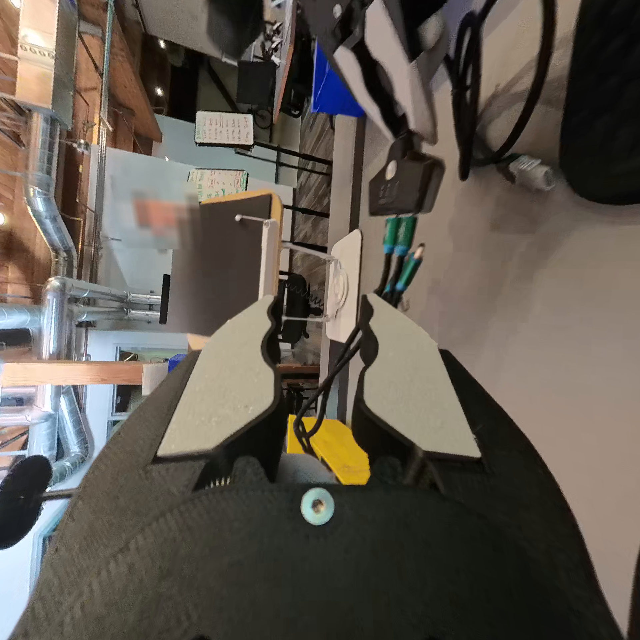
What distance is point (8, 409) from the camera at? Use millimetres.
2361 mm
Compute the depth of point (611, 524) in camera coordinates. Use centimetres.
16.1 cm
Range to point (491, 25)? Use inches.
10.4 in
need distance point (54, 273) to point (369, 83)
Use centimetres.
395.7 cm
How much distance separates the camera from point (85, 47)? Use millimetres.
3444 mm
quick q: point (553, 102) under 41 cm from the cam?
yes
